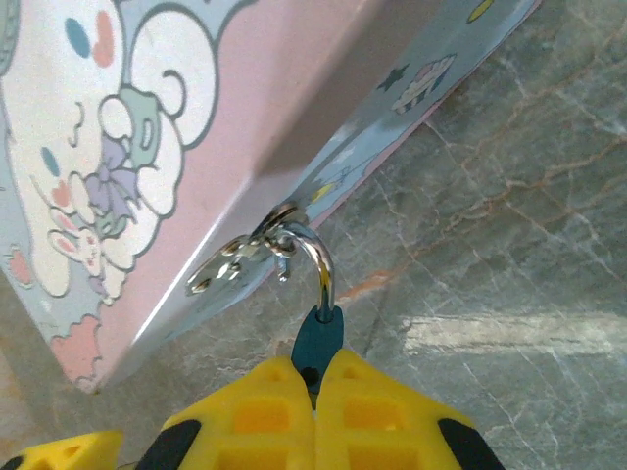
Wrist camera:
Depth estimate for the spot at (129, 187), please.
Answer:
7.6 cm
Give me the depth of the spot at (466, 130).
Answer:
10.8 cm
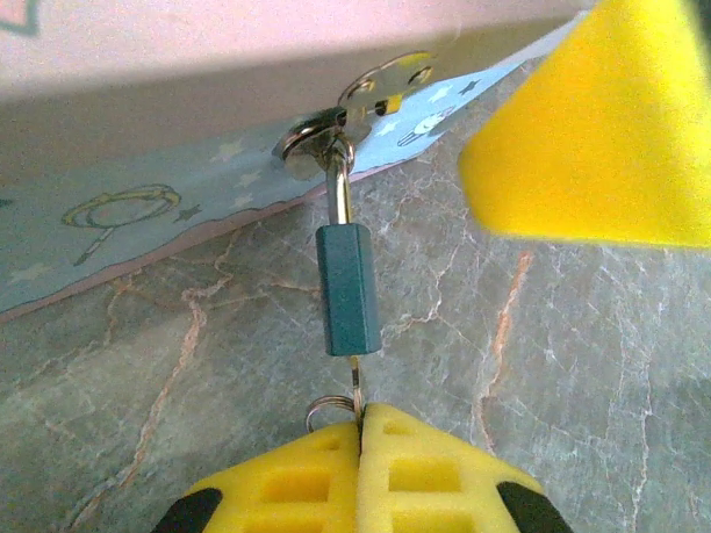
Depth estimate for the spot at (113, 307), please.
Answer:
10.2 cm
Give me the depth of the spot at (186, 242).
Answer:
10.7 cm
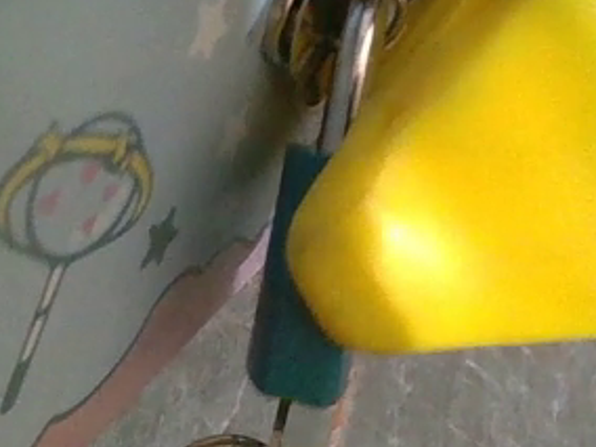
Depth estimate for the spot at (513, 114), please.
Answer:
7.0 cm
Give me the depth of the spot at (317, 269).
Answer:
7.4 cm
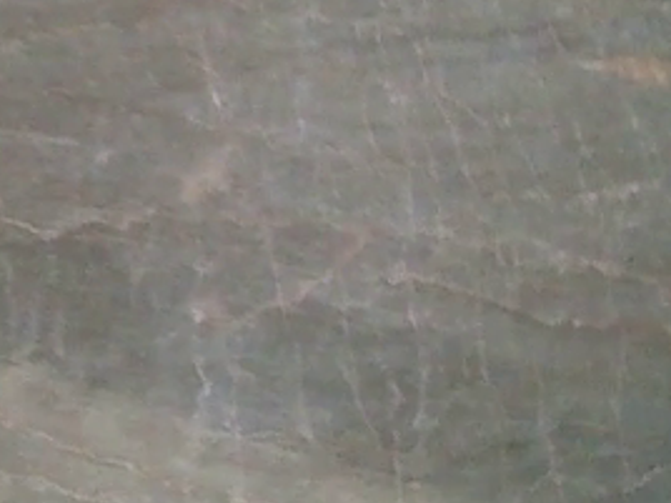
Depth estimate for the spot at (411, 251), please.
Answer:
31.2 cm
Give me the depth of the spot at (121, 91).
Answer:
30.9 cm
